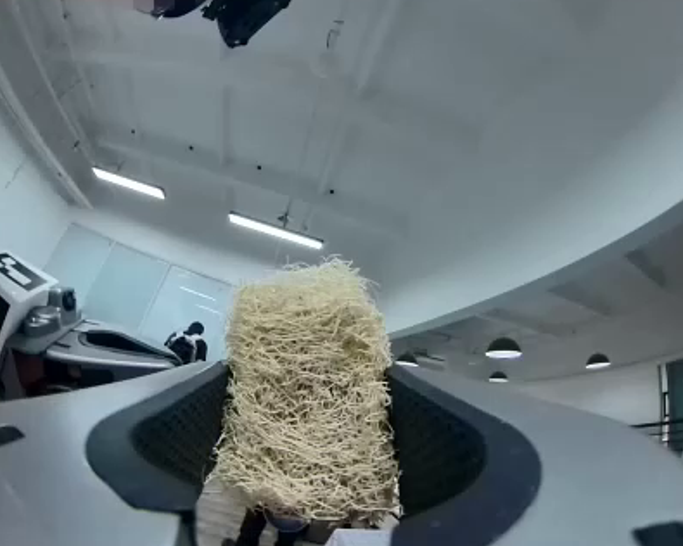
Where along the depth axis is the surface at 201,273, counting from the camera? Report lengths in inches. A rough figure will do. Approximately 147in.
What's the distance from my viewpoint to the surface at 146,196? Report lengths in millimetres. Approximately 3652mm.
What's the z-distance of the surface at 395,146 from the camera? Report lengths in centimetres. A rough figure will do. Maybe 266cm.
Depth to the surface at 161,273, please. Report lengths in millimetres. Around 3543mm.
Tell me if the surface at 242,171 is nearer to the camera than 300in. yes
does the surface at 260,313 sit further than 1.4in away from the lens yes
